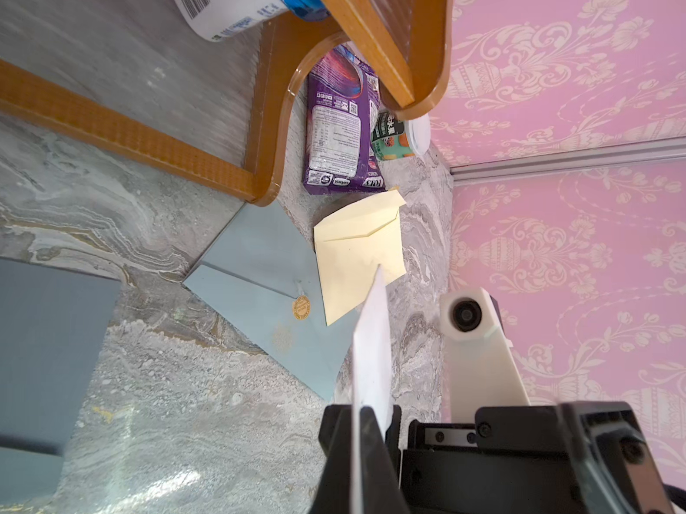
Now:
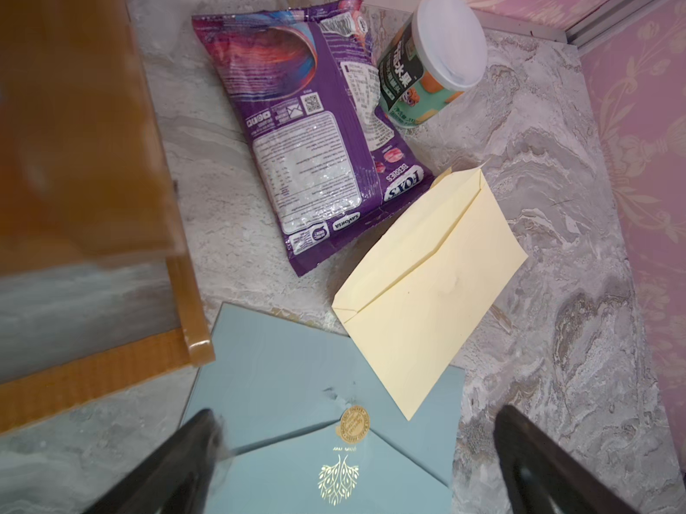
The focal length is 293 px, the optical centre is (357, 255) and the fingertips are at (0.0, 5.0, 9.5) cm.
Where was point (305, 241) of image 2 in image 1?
[316, 178]
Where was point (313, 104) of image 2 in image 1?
[353, 109]
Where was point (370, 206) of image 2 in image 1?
[355, 182]
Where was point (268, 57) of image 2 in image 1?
[342, 71]
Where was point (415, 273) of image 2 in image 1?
[356, 240]
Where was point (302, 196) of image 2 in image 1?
[329, 151]
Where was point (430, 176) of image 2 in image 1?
[384, 188]
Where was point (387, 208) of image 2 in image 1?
[361, 190]
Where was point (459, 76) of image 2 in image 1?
[417, 145]
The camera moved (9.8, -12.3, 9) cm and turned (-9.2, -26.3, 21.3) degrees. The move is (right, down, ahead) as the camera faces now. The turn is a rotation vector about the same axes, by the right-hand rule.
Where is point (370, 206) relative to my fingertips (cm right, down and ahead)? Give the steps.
Match in image 1: (355, 182)
Lens distortion: small
Without the rotation = (355, 182) rotated by (9.2, 26.3, -21.3) degrees = (458, 100)
Disparity in y = 100 − 206 = -106 px
Pixels from centre = 100 − 255 = -155 px
Depth = (focal length × move down − pixels from centre × move ahead) ÷ disparity = (293 × (-12.3) − (-155) × 9) ÷ (-106) = (-3603.9 − (-1395)) ÷ (-106) = -2208.9 ÷ (-106) = 20.8 cm
Right of the camera ≈ 0.9 cm
Down from the camera ≈ -3.2 cm
Offset = (right, down, depth) − fingertips = (0.9, -3.2, 20.8) − (0.0, 5.0, 9.5) = (0.9, -8.2, 11.3) cm
Between the fingers? no
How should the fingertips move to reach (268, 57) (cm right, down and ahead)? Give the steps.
Match in image 1: (342, 71)
Lens distortion: small
Without the rotation = (342, 71) rotated by (9.2, 26.3, -21.3) degrees = (397, -14)
Disparity in x = 397 − 268 = 129 px
Pixels from centre = 397 − 357 = 40 px
Depth = (focal length × move right − pixels from centre × move ahead) ÷ disparity = (293 × 9.8 − 40 × 9) ÷ 129 = (2871.4 − 360) ÷ 129 = 2511.4 ÷ 129 = 19.5 cm
Right of the camera ≈ -6.0 cm
Down from the camera ≈ -12.4 cm
Offset = (right, down, depth) − fingertips = (-6.0, -12.4, 19.5) − (0.0, 5.0, 9.5) = (-6.0, -17.4, 10.0) cm
Between the fingers? no
